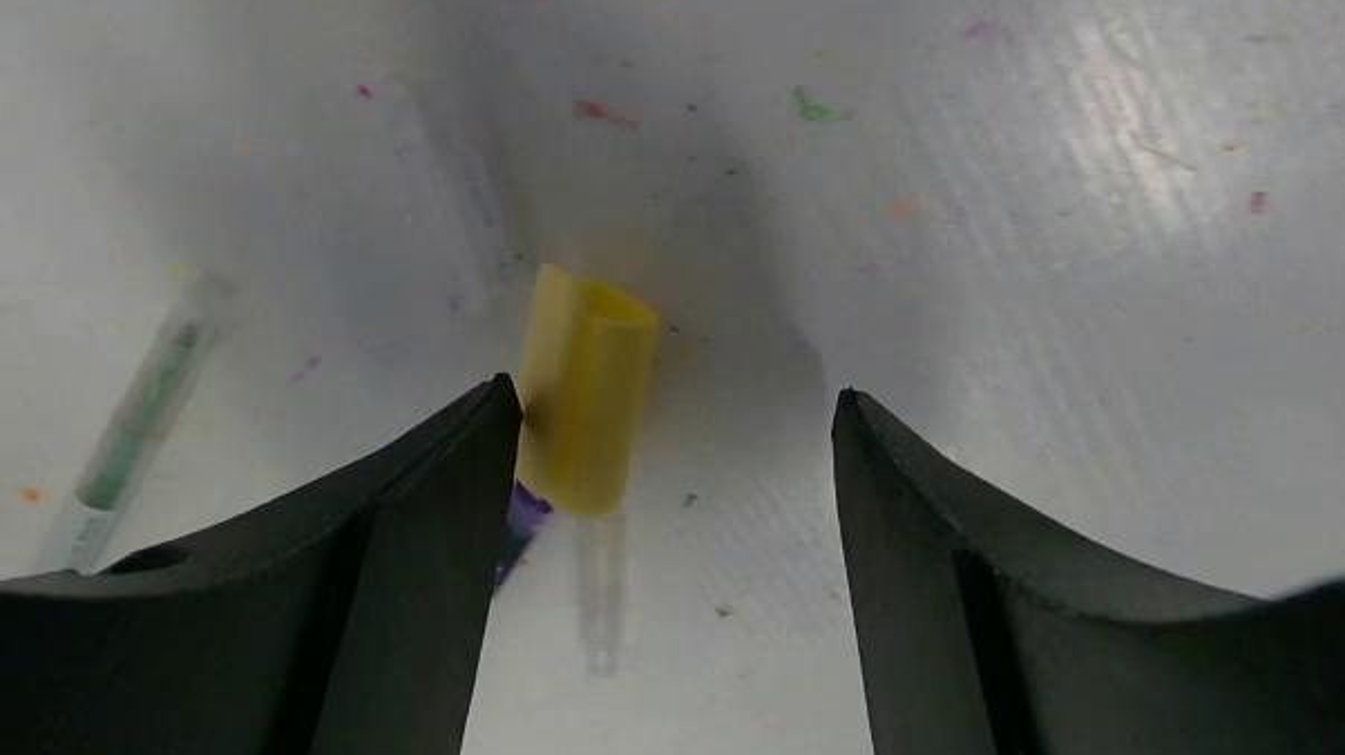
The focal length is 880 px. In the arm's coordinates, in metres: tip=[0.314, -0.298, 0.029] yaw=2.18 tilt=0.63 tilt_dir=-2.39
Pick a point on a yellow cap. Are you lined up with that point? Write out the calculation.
Yellow cap: at (588, 354)
Where the gripper would land if lowered vertically: (691, 374)
Error right in the picture ≈ -0.015 m
Error up in the picture ≈ 0.009 m
Picture right, in the arm's axes = (cos(yaw), sin(yaw)) = (cos(2.18), sin(2.18)) = (-0.572, 0.820)
Picture up, in the arm's axes = (-sin(yaw), cos(yaw)) = (-0.820, -0.572)
Move = error right × picture right + error up × picture up = -0.015 × (-0.572, 0.820) + 0.009 × (-0.820, -0.572) = (0.001, -0.017) m
Goal = tip + move = (0.314, -0.298) + (0.001, -0.017) = (0.315, -0.315) m
Distance to move = √(0.001² + (-0.017)²) = 0.017 m
Lined up (within 0.02 m)? 0.017 < 0.02, so yes
